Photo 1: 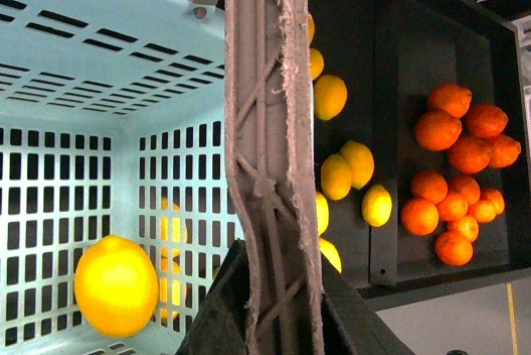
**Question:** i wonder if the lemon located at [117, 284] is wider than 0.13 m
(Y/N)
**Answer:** N.

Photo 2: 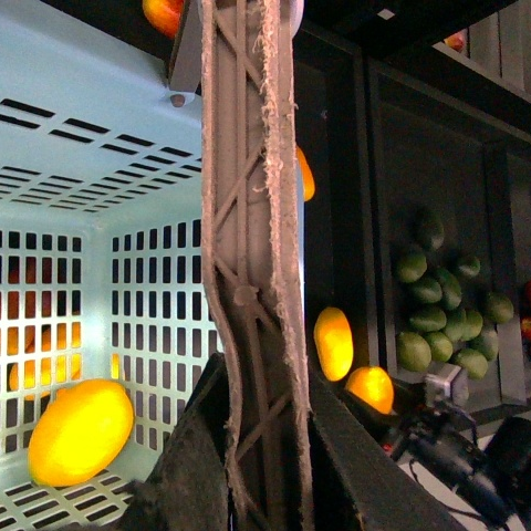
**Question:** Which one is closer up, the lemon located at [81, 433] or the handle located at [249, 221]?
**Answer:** The handle.

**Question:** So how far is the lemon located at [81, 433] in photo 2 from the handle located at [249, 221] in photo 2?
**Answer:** 0.301 m.

